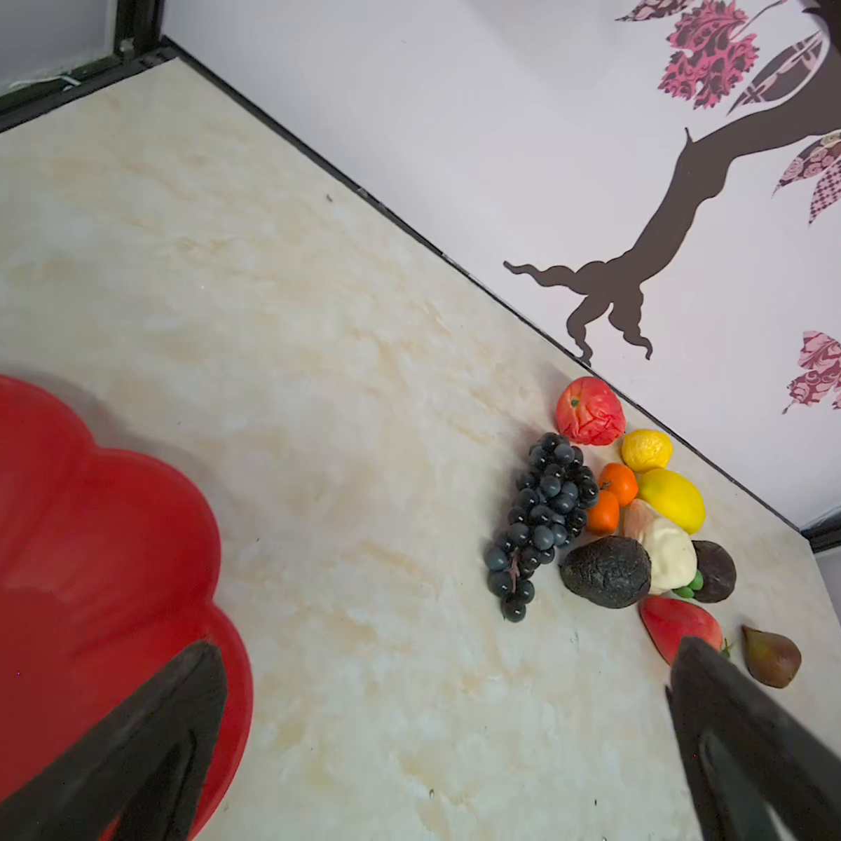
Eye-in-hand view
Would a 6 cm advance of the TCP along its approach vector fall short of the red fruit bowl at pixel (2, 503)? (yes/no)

Yes

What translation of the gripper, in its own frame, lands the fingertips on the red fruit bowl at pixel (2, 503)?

Move 209 mm to the left, 53 mm down and 117 mm forward.

